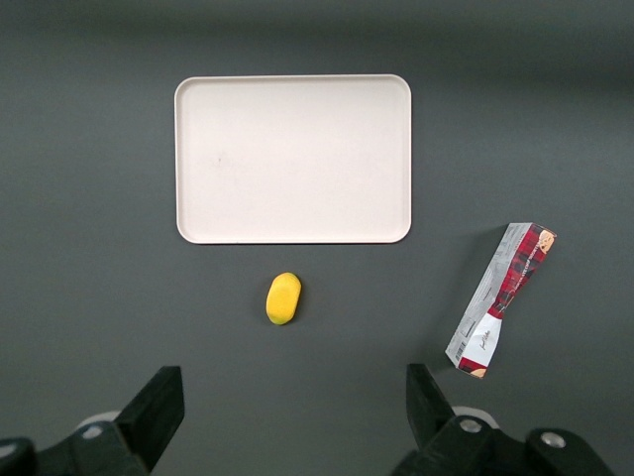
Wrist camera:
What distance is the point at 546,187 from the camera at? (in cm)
61
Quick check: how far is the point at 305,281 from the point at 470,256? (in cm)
27
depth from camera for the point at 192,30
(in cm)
62
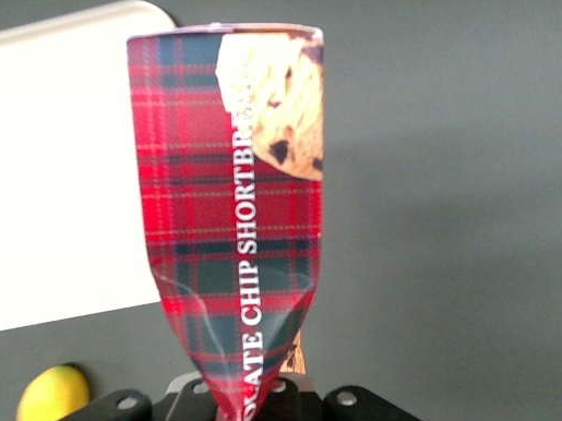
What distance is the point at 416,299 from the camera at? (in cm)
38
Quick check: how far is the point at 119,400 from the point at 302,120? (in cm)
8
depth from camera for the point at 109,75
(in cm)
36
